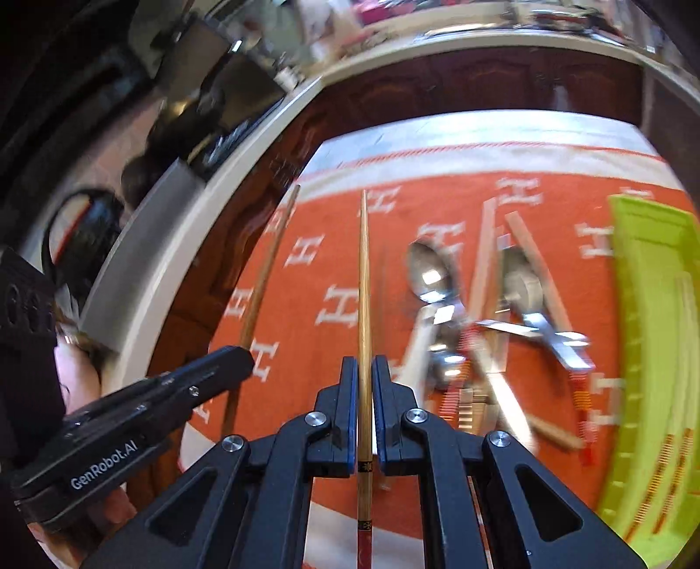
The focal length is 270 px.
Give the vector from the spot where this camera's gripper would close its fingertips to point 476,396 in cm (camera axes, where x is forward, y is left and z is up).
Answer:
(4.1, -8.0, -3.2)

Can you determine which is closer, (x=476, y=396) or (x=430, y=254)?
(x=476, y=396)

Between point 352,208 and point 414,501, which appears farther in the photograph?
point 352,208

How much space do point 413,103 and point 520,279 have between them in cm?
78.3

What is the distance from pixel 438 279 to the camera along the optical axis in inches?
8.93

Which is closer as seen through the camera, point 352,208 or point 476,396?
point 476,396

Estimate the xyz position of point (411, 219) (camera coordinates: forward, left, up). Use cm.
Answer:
(29.0, -5.6, 9.0)

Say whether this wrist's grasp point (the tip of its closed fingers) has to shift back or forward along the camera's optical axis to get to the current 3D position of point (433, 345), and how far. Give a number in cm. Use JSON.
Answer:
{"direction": "forward", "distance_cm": 6.8}

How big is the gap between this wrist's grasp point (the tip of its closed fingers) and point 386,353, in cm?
10.0

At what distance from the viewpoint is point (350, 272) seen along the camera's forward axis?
0.29 meters

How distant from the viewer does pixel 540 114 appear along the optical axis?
0.993ft

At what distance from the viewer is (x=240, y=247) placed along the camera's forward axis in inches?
19.42

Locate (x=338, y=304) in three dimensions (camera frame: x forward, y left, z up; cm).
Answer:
(27.5, 2.4, -0.4)

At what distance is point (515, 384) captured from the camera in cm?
16.9

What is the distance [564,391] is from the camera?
14.8 cm

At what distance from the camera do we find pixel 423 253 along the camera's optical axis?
23.9 centimetres

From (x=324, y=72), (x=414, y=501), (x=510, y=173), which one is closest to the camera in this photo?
(x=414, y=501)

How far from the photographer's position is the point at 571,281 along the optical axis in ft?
0.59

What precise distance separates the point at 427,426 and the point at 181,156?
2.687ft

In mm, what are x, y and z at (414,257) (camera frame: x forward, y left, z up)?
(241, -48, 39)

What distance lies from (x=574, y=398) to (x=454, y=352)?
10.4 cm

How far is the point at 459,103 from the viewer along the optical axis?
0.64m

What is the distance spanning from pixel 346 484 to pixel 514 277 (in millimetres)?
217

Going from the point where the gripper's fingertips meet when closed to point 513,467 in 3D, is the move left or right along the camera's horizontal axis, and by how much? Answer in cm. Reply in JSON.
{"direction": "right", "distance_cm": 3.9}

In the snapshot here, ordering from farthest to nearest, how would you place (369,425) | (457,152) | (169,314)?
(169,314) → (457,152) → (369,425)

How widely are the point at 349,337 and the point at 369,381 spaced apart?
5.45 inches

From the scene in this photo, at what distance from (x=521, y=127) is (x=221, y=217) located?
542 mm
